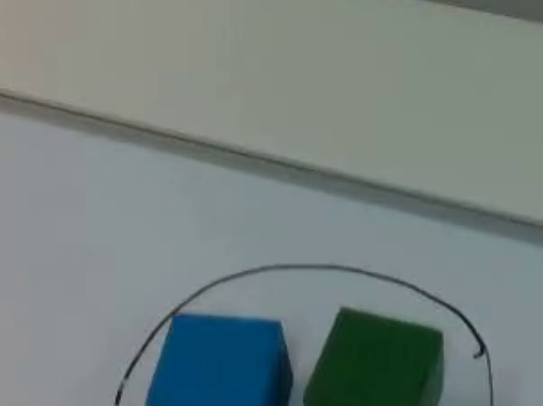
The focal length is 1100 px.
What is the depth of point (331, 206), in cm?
60.4
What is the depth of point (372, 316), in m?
0.49
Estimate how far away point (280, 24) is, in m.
0.72
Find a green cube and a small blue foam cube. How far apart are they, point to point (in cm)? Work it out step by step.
Green cube: pixel (374, 390), depth ≈ 46.5 cm
Small blue foam cube: pixel (220, 381), depth ≈ 47.1 cm
Gap across the image ≈ 6.6 cm
Depth gap = 47.1 − 46.5 = 0.6 cm
Total distance = √(gap across the image² + depth gap²) = √(6.6² + 0.6²) = 6.6 cm
